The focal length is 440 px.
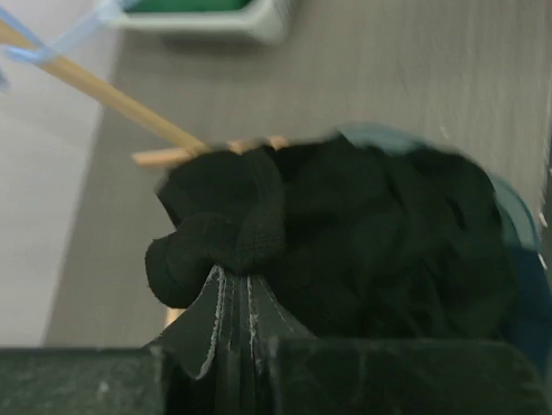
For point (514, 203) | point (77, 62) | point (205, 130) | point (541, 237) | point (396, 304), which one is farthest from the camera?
point (77, 62)

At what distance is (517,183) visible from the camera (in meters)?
0.454

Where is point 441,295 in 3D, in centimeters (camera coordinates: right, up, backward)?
(11.6, -6.2, -31.4)

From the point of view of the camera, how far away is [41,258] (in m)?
0.721

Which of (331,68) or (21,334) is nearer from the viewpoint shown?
(331,68)

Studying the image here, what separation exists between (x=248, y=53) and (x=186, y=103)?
0.126 m

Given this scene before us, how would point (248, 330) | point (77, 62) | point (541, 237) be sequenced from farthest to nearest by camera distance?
point (77, 62) > point (541, 237) > point (248, 330)

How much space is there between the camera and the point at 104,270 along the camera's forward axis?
698mm

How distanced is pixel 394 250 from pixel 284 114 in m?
0.358

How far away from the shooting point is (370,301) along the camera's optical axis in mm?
292

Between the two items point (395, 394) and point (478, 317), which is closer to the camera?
point (395, 394)

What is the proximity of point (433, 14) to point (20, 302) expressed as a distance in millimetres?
739

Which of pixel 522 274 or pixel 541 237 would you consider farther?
pixel 541 237

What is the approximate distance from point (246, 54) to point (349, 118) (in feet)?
0.693

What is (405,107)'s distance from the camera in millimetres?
529

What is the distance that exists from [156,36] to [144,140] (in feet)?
0.661

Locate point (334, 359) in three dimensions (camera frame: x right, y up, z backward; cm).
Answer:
(0.4, -1.2, -3.4)

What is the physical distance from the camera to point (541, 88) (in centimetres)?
46.7

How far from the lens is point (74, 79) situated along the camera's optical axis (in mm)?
439

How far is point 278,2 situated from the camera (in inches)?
22.39

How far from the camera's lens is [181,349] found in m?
0.075

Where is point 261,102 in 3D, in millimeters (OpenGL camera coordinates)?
(-22, 149, -632)

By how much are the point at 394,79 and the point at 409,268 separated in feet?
1.051
